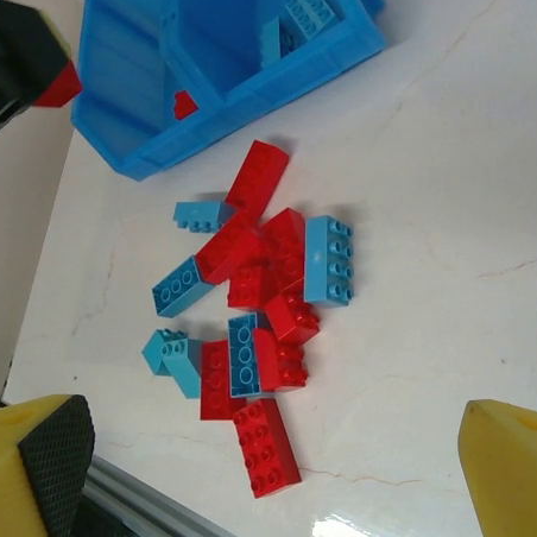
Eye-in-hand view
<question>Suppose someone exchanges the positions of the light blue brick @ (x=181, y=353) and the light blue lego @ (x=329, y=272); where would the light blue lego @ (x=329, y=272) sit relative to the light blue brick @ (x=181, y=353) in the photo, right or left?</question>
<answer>left</answer>
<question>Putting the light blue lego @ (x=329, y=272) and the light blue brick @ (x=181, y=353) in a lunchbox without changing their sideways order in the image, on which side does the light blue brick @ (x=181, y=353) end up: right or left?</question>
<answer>left</answer>
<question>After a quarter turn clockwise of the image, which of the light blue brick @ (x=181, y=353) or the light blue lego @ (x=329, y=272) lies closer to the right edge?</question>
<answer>the light blue lego</answer>
